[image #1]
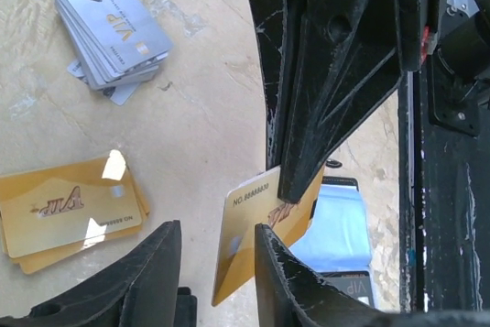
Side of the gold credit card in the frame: left.
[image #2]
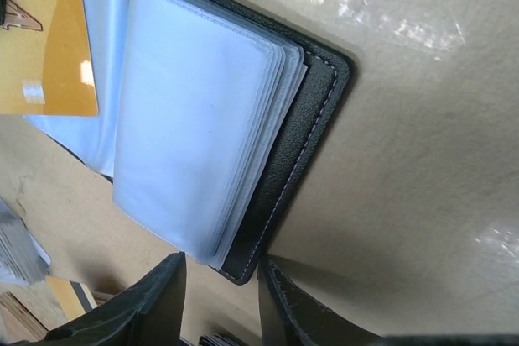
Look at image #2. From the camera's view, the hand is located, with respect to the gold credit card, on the right.
